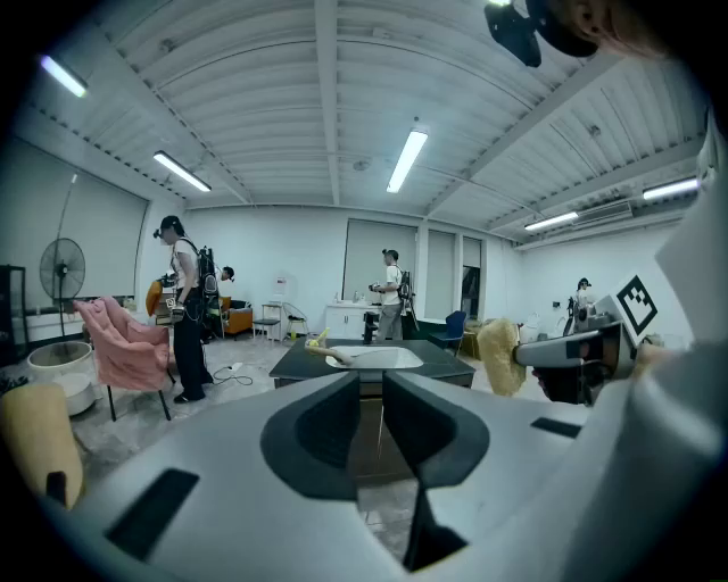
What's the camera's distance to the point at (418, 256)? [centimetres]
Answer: 368.5cm
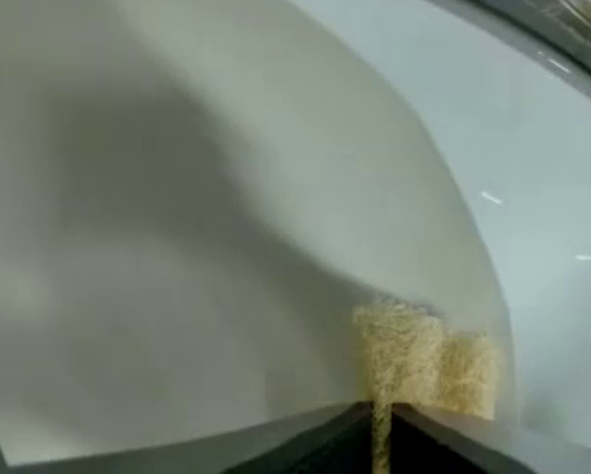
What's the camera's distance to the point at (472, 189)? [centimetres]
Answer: 11.0cm
